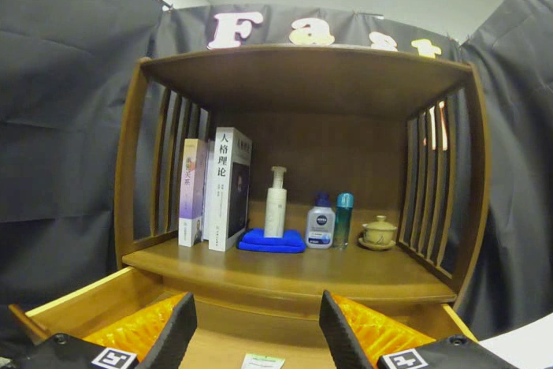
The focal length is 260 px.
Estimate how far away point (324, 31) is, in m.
1.373
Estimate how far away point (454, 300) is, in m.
0.268
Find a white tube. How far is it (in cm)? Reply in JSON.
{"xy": [261, 367], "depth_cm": 27.6}
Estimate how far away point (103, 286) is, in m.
0.308
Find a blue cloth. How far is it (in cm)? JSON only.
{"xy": [261, 244], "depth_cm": 51.1}
